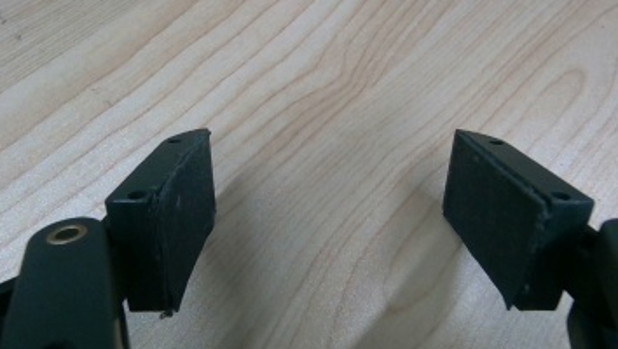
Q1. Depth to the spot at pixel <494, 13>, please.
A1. Roughly 139 mm from the viewpoint.

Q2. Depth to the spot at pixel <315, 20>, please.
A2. Roughly 135 mm from the viewpoint.

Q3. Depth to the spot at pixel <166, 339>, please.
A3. Roughly 91 mm from the viewpoint.

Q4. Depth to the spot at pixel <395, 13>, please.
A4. Roughly 138 mm from the viewpoint.

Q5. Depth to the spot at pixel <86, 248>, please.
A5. Roughly 62 mm from the viewpoint.

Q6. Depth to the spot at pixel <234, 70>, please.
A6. Roughly 125 mm from the viewpoint.

